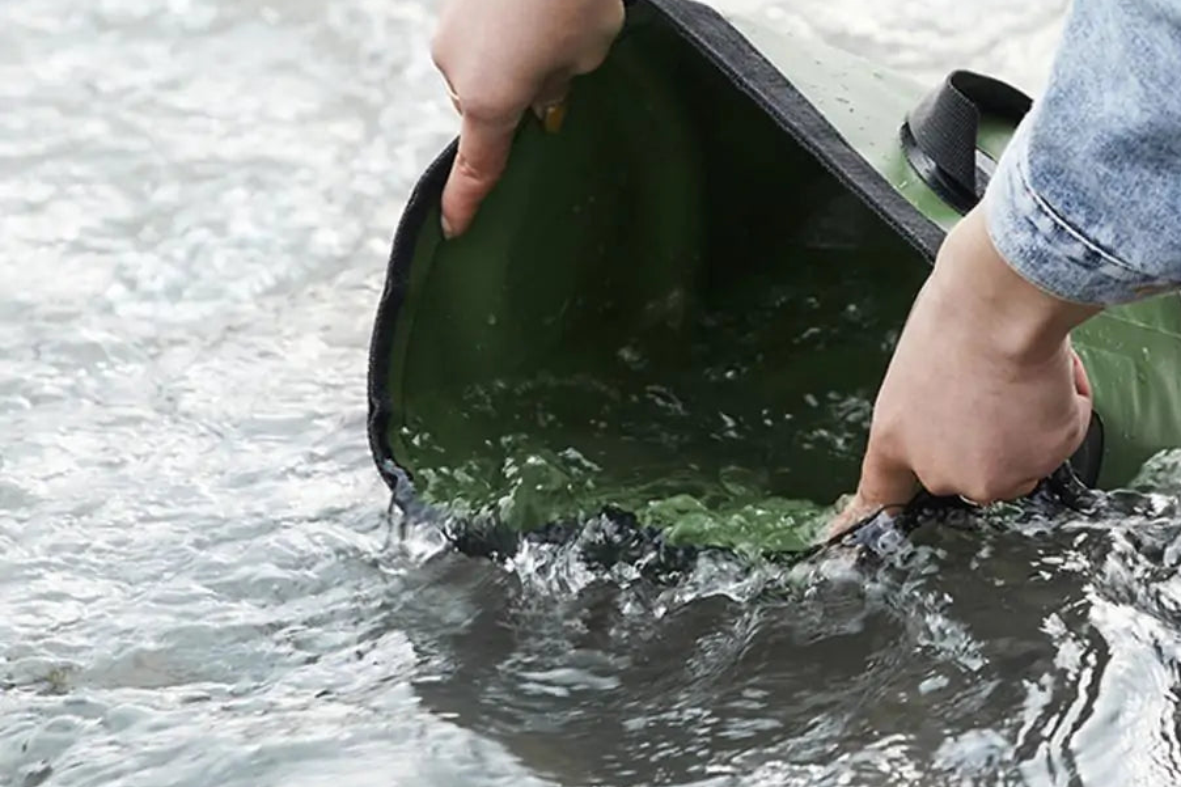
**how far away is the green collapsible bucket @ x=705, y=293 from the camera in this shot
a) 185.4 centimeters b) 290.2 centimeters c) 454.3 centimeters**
a

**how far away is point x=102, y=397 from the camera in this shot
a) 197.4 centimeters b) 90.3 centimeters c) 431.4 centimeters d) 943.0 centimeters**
a

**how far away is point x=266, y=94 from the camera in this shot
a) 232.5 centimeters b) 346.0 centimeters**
a

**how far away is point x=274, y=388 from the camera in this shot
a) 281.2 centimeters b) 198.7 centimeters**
b

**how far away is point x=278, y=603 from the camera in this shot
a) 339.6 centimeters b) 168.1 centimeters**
b

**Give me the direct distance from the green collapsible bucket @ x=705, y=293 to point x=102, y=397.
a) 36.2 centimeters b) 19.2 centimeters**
a

